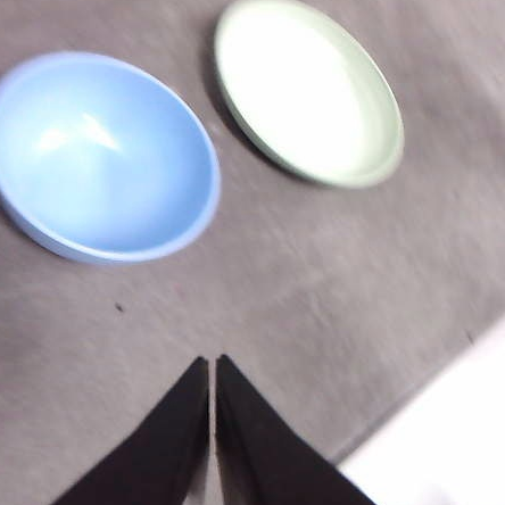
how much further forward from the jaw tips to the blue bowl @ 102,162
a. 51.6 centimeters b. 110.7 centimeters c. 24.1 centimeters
c

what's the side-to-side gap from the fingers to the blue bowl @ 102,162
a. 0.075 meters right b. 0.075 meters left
b

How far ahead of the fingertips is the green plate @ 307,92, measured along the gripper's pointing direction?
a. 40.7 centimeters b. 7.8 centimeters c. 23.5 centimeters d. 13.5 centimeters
a

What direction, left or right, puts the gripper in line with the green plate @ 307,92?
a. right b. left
a

